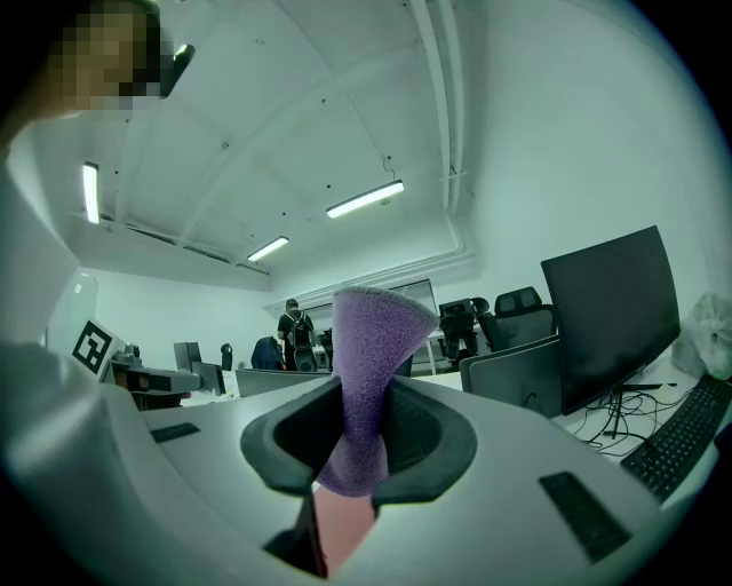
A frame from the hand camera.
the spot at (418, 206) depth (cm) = 313
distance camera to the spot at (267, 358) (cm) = 172
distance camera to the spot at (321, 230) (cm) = 368
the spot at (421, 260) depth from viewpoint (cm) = 289
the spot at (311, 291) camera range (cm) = 382
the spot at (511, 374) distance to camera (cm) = 35
